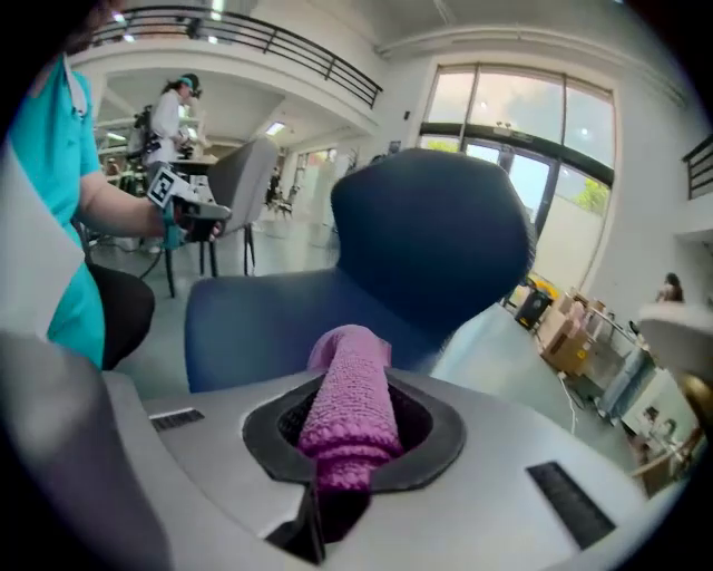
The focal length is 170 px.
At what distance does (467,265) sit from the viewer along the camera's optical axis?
24.5 centimetres

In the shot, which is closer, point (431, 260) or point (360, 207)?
point (431, 260)

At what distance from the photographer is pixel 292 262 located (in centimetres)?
148.8

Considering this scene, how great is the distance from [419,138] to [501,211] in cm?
395.0

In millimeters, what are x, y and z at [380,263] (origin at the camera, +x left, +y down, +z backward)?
(-46, -45, -377)

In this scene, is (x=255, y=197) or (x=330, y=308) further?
(x=255, y=197)

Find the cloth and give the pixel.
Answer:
(348, 407)

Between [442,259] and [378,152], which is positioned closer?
[442,259]

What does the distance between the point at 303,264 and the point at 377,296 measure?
4.213ft

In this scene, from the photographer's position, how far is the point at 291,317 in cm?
27.9

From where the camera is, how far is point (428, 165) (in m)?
0.317

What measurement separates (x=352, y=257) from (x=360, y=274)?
0.174 ft

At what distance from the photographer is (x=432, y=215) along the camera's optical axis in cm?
28.8

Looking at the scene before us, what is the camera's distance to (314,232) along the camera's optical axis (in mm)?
2901

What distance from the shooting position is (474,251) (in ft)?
0.772

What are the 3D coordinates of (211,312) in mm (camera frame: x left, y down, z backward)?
(249, 49, -224)

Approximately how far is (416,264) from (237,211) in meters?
0.708

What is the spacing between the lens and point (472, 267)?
238mm

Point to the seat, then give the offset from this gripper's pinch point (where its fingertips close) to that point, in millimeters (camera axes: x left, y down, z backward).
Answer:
(262, 317), offset (158, 4, -151)
